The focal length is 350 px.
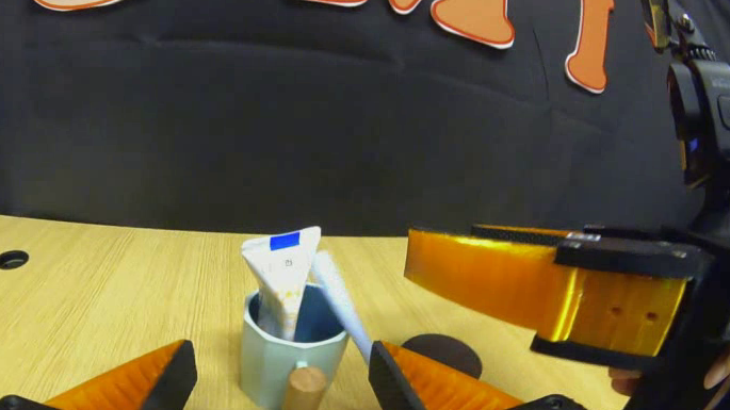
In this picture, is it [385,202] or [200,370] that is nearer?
[200,370]

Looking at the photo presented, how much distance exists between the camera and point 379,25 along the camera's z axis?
422mm

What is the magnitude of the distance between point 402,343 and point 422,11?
0.499 metres

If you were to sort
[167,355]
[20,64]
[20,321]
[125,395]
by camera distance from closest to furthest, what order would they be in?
[125,395]
[167,355]
[20,321]
[20,64]

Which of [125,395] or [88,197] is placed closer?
[125,395]

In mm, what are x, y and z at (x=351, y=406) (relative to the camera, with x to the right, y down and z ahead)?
(0, 200, 253)

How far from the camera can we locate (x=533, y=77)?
0.527 metres

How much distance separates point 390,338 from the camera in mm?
358

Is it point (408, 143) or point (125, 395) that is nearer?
point (125, 395)

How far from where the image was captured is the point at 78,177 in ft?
1.268

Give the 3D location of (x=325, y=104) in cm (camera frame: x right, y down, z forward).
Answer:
(-5.1, -16.0, 46.0)

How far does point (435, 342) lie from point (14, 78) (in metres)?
0.726

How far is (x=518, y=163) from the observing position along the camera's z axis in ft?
2.002

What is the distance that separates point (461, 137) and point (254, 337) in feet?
1.578

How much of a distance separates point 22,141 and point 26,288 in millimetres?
280

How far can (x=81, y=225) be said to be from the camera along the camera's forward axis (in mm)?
415

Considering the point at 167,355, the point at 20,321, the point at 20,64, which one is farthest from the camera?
the point at 20,64

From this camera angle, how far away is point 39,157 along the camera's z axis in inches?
13.58

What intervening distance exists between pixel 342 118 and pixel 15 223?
23.52 inches

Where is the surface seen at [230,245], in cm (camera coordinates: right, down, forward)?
(-19.8, 7.0, 47.6)

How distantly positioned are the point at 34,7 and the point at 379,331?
707 mm

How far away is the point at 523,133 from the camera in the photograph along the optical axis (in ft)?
1.902

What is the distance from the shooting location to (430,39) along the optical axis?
1.488 ft
